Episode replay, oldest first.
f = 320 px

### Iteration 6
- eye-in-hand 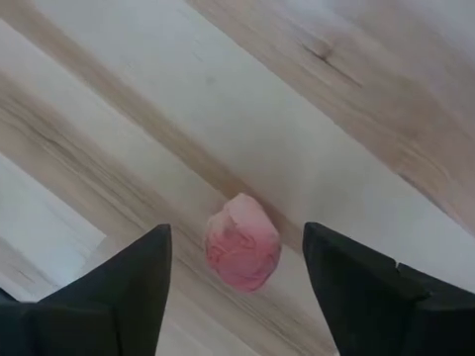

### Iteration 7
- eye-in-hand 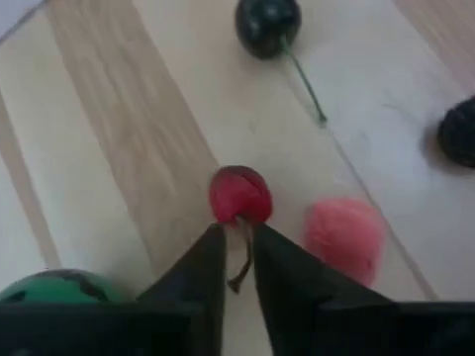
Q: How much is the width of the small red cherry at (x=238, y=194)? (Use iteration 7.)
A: about 2.3 cm
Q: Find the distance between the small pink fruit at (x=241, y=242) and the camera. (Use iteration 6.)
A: about 10.5 cm
